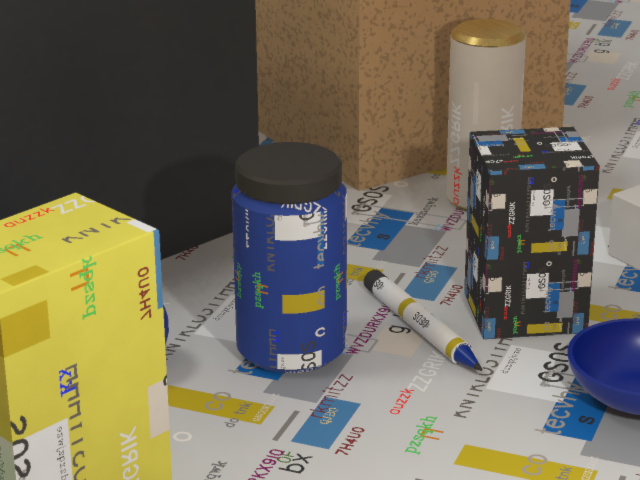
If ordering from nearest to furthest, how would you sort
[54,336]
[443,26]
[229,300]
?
1. [54,336]
2. [229,300]
3. [443,26]

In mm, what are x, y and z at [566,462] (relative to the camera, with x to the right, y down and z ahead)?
(136, 123, 926)

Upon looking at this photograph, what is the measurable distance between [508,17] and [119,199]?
1.165 feet

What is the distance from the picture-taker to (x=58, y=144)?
106.6 cm

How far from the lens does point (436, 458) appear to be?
930 mm

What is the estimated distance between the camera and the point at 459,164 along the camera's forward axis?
1213 millimetres

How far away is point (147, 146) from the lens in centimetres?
111.8

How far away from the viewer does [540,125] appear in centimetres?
134.3

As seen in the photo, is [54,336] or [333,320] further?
[333,320]

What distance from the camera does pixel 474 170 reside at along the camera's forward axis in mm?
1051

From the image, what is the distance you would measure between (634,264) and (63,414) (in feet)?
1.603

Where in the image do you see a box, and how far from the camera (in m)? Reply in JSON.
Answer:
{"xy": [530, 231], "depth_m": 1.023}

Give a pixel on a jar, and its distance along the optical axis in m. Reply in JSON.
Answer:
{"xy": [290, 256], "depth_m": 0.976}

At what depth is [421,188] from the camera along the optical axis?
1267 millimetres

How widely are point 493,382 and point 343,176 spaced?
315 mm

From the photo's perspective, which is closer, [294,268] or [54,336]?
[54,336]

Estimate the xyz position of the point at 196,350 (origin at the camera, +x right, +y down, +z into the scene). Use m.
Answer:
(-0.077, 0.069, 1.043)

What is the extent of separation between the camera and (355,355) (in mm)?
1036

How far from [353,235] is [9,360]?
1.541 feet
